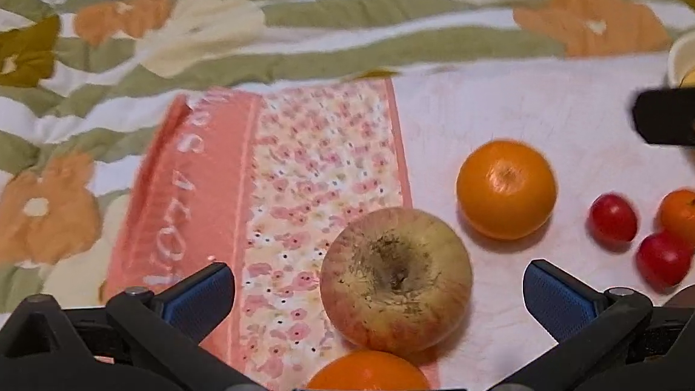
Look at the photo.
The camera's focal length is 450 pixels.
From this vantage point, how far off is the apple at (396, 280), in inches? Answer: About 7.6 in from the camera.
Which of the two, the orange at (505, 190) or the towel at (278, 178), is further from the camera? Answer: My answer is the towel.
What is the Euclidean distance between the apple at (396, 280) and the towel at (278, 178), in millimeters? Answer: Roughly 145 mm in a straight line.
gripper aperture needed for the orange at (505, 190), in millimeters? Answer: My estimate is 59 mm.
